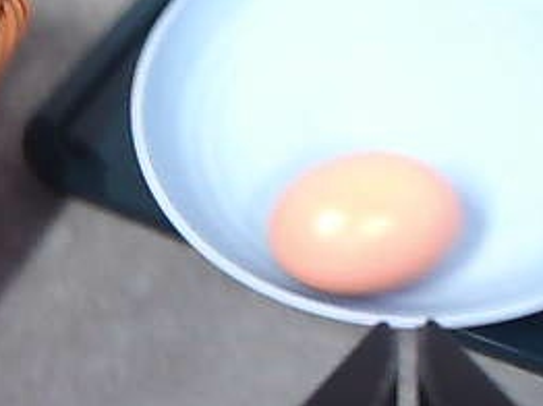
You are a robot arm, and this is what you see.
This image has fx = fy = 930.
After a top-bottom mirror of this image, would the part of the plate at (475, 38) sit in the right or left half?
right

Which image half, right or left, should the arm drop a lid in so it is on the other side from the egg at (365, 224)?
left

